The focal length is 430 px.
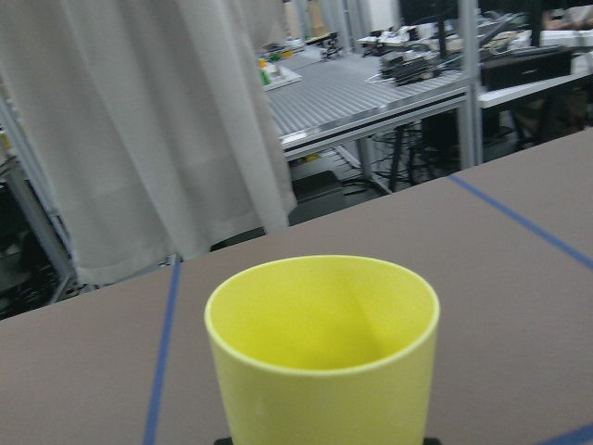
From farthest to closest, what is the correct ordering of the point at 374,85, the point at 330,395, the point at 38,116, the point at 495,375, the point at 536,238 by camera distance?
the point at 374,85, the point at 38,116, the point at 536,238, the point at 495,375, the point at 330,395

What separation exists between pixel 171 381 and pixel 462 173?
0.464m

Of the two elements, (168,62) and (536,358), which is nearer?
(536,358)

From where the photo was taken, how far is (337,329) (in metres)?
0.166

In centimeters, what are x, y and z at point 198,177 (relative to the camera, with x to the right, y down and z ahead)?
(-26.7, -12.8, 117.4)

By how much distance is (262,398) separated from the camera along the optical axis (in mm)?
109

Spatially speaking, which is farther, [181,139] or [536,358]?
[181,139]

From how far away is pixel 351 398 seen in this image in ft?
0.343

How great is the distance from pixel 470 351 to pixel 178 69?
0.997 meters

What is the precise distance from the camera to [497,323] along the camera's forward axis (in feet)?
1.164

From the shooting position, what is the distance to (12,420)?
1.358 feet

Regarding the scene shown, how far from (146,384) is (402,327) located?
33.8 centimetres

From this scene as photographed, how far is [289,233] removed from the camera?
23.59 inches

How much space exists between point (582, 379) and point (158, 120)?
0.996m

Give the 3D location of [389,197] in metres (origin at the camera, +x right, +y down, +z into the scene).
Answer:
(0.132, -0.039, 0.609)

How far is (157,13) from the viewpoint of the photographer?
3.329ft

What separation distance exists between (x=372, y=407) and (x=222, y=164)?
1.117m

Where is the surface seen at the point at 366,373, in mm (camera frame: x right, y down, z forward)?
(17, 36, 104)

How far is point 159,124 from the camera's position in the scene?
41.51 inches

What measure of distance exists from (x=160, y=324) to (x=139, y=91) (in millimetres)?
688

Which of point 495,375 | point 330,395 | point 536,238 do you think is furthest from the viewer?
point 536,238

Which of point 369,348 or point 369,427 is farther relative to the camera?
point 369,348

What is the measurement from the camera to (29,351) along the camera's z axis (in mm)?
512
